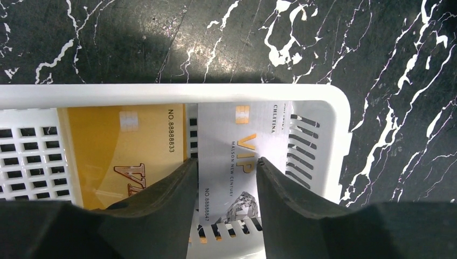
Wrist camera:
the thin credit card at <243, 128> separation from fingertips (cm) = 2.5
